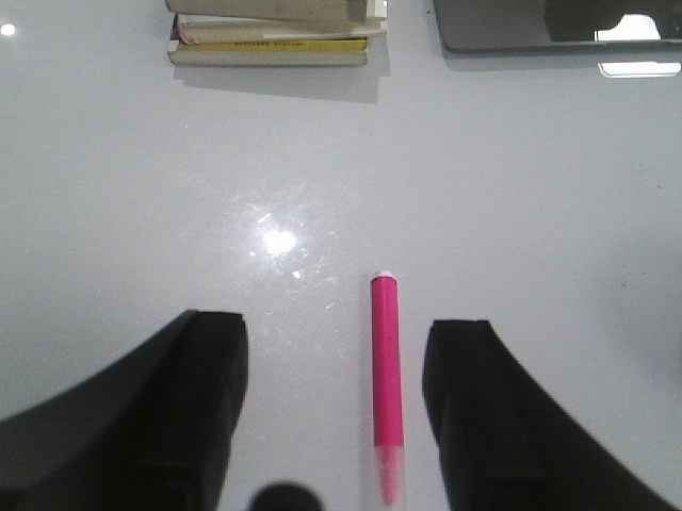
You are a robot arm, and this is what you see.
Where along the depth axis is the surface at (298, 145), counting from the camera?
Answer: 14.8 in
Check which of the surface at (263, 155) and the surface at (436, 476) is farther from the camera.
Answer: the surface at (263, 155)
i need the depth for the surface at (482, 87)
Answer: 15.9 in
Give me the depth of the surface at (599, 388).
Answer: 11.5 in
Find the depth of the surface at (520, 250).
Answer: 13.2 in
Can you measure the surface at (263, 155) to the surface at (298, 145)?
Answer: 1.0 in
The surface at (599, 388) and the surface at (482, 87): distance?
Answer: 9.0 in
